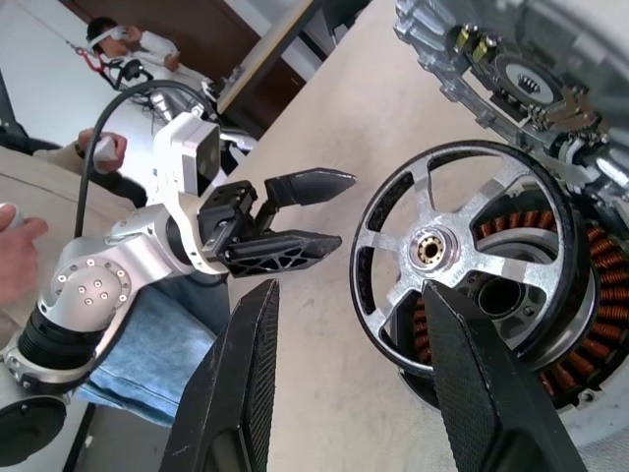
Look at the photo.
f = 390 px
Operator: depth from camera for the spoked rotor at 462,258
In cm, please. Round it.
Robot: The depth of the spoked rotor at 462,258 is 11 centimeters.
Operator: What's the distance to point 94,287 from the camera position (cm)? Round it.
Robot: The photo places point 94,287 at a depth of 27 centimeters.
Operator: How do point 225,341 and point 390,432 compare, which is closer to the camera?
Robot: Between point 390,432 and point 225,341, the nearer to the camera turns out to be point 225,341.
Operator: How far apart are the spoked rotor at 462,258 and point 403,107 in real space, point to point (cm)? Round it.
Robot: The distance separating the spoked rotor at 462,258 and point 403,107 is roughly 25 centimeters.
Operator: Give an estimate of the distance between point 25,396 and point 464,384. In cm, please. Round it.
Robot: Going straight from point 25,396 to point 464,384 covers 33 centimeters.
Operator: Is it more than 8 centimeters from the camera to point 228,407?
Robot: no
